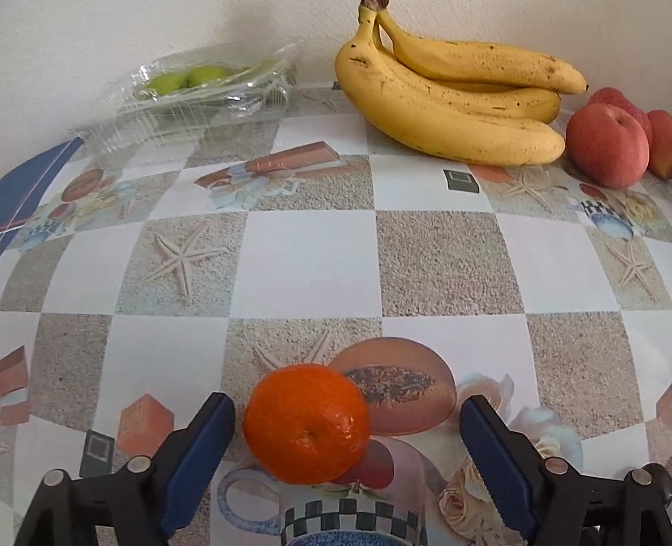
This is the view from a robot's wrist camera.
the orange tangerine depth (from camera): 8.3 centimeters.
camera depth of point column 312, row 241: 15.8 centimeters.
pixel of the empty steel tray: Not visible.
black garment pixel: No black garment visible.
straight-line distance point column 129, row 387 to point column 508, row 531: 16.7 centimeters.
